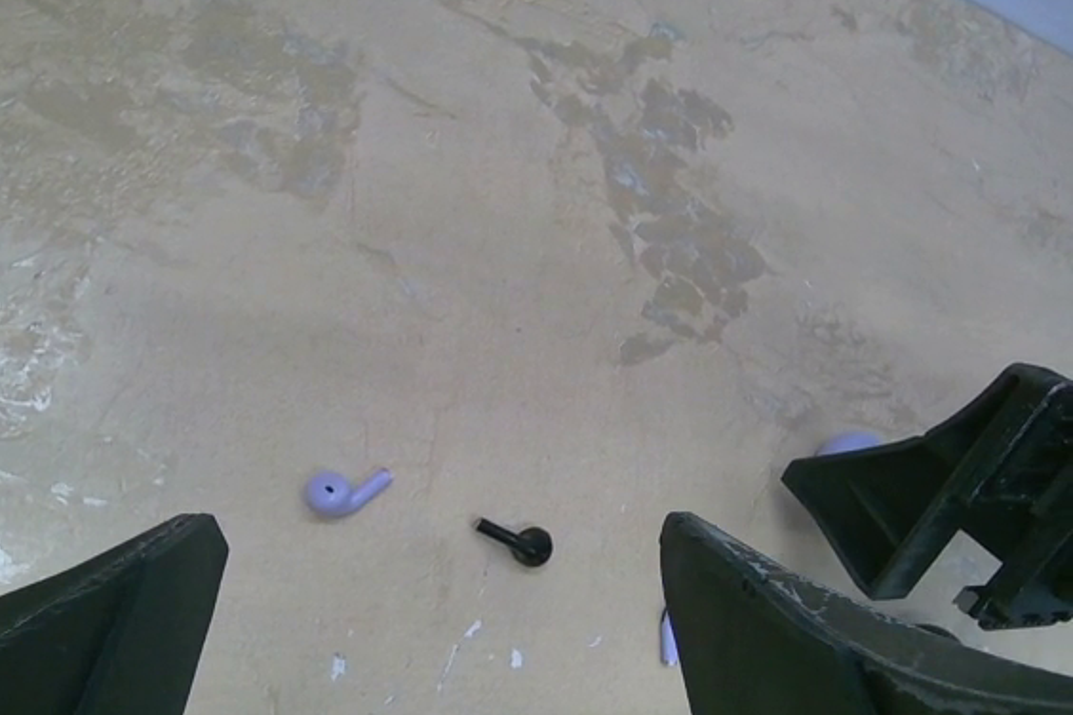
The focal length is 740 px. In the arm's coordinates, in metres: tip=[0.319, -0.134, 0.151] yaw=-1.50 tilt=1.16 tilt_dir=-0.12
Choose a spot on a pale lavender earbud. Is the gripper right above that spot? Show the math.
Pale lavender earbud: at (331, 497)
Spot straight below the gripper: (304, 574)
Gap right in the picture ≈ 0.006 m
Gap up in the picture ≈ 0.027 m
Picture right, in the arm's axes = (cos(yaw), sin(yaw)) = (cos(-1.50), sin(-1.50)) = (0.071, -0.997)
Picture up, in the arm's axes = (-sin(yaw), cos(yaw)) = (0.997, 0.071)
Move = gap right × picture right + gap up × picture up = 0.006 × (0.071, -0.997) + 0.027 × (0.997, 0.071) = (0.027, -0.004) m
Target = tip + move = (0.319, -0.134) + (0.027, -0.004) = (0.346, -0.138) m
Length of the move = √(0.027² + (-0.004)²) = 0.027 m
Lined up (within 0.02 m)? 0.027 ≥ 0.02, so no
